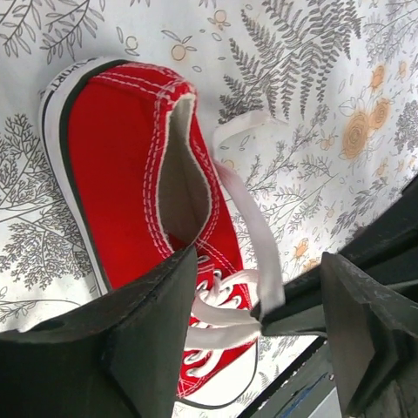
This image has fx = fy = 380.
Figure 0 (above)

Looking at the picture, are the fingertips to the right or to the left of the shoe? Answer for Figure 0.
right
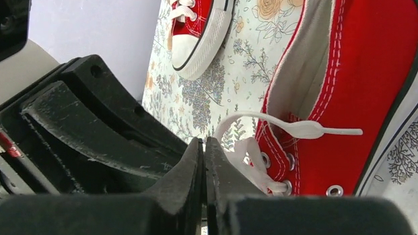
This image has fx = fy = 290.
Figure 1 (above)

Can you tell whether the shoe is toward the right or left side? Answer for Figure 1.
right
